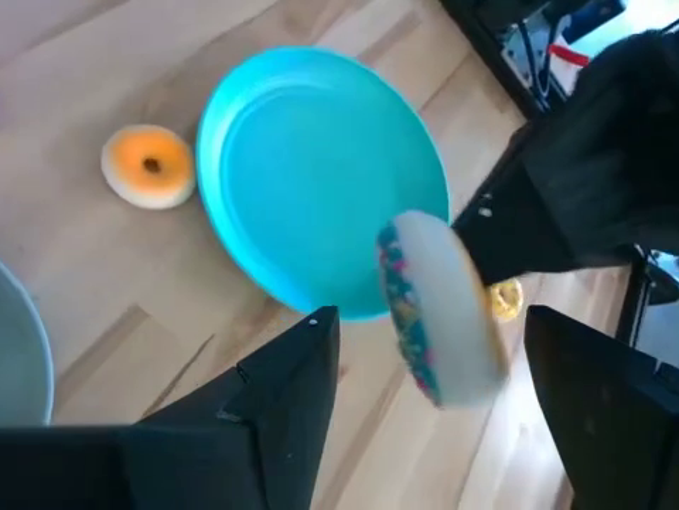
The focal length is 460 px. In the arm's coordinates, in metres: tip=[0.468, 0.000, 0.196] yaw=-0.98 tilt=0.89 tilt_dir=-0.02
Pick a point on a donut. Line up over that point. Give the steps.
Donut: at (436, 326)
Where the gripper would land: (443, 334)
Gap right in the picture ≈ -0.012 m
Gap up in the picture ≈ -0.002 m
Picture right, in the arm's axes = (cos(yaw), sin(yaw)) = (cos(-0.98), sin(-0.98)) = (0.557, -0.830)
Picture up, in the arm's axes = (-sin(yaw), cos(yaw)) = (0.830, 0.557)
Move = gap right × picture right + gap up × picture up = -0.012 × (0.557, -0.830) + (-0.002) × (0.830, 0.557) = (-0.008, 0.009) m
Goal = tip + move = (0.468, 0.000) + (-0.008, 0.009) = (0.460, 0.009) m
Length of the move = √((-0.008)² + 0.009²) = 0.012 m
Lined up to begin with (within 0.02 m)? 0.012 < 0.02, so yes
